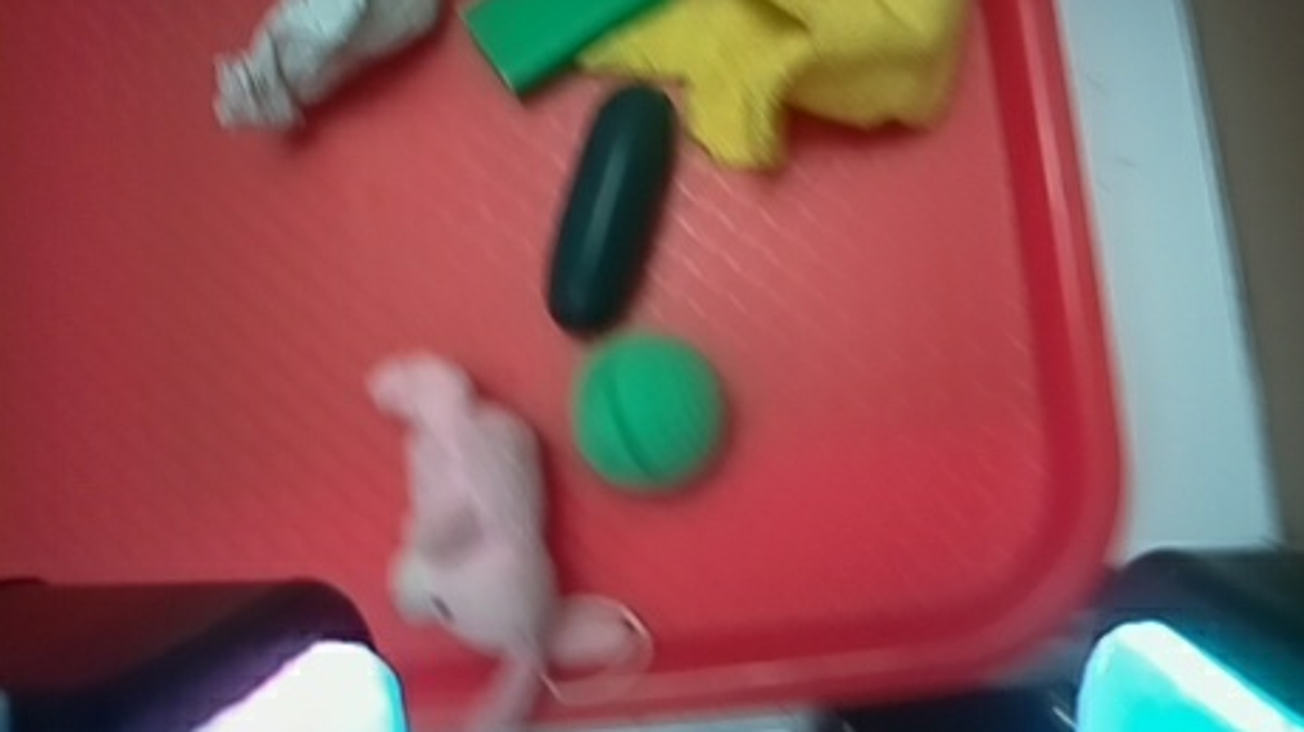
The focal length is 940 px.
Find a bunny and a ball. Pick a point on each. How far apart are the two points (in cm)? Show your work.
Bunny: at (473, 566), depth ≈ 23.9 cm
Ball: at (649, 411), depth ≈ 24.2 cm
Offset in the image plane ≈ 6.0 cm
Depth offset = 24.2 − 23.9 = 0.3 cm
Total distance = √(offset in the image plane² + depth offset²) = √(6.0² + 0.3²) = 6.0 cm
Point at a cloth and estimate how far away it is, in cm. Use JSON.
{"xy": [830, 7], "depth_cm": 22.7}
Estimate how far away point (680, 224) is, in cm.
27.8
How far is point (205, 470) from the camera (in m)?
0.279
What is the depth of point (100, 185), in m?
0.289
